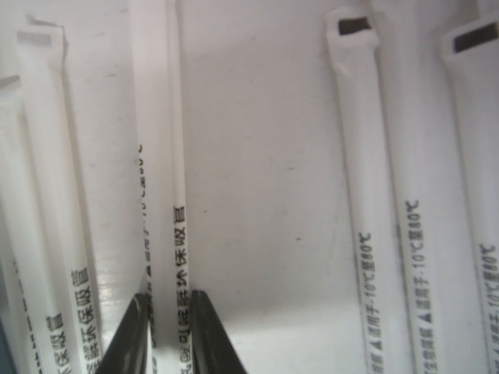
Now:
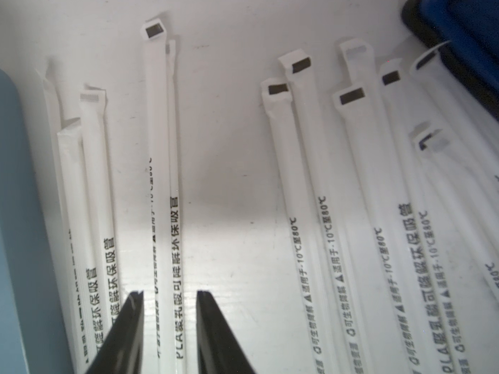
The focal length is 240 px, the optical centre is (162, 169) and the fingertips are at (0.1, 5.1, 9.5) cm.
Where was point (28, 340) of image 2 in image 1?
out of view
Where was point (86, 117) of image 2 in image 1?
[30, 73]
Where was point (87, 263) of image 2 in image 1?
[46, 308]
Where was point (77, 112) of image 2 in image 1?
[13, 65]
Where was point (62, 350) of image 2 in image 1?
out of view
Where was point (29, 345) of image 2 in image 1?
out of view
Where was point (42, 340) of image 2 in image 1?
out of view
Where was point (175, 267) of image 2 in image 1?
[181, 310]
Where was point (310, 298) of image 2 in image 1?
[379, 345]
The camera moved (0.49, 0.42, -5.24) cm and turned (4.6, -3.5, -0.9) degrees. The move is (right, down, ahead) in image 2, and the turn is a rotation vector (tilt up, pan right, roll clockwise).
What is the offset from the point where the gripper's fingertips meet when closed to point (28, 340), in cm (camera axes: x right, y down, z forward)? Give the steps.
Match in image 1: out of view, so can't triangulate
Depth by eye ≈ 11.3 cm
Right of the camera ≈ -6.3 cm
Down from the camera ≈ 7.5 cm
From the fingertips = (right, down, depth) - fingertips = (-6.3, 7.5, 11.3) - (0.1, 5.1, 9.5) = (-6.4, 2.4, 1.8) cm
Between the fingers? no
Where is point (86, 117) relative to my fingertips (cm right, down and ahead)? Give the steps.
Match in image 1: (30, 73)
Lens distortion: small
Corrected for the turn = (30, 73) rotated by (-4.6, 3.5, 0.9) degrees = (53, 95)
Parallax in x = 53 - 86 = -33 px
Pixels from centre = 53 - 162 = -109 px
Depth = (focal length * move right - pixels from centre * move ahead) / parallax = (240 * 0.49 - (-109) * (-5.24)) / (-33) = (117.6 - 571.16) / (-33) = -453.56 / (-33) = 13.7 cm
Right of the camera ≈ -4.3 cm
Down from the camera ≈ -2.8 cm
From the fingertips = (right, down, depth) - fingertips = (-4.3, -2.8, 13.7) - (0.1, 5.1, 9.5) = (-4.4, -7.9, 4.2) cm
Between the fingers? no
